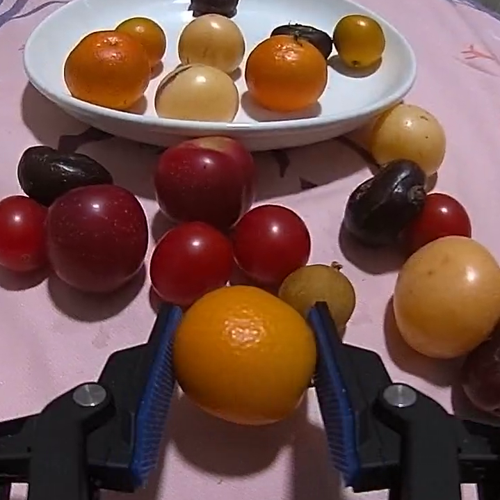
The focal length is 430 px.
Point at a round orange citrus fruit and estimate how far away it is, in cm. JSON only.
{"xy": [243, 349], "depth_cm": 9.3}
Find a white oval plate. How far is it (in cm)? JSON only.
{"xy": [254, 129], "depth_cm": 17.5}
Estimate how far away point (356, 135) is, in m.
0.225
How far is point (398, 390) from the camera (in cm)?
7.7
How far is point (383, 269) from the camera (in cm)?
16.9
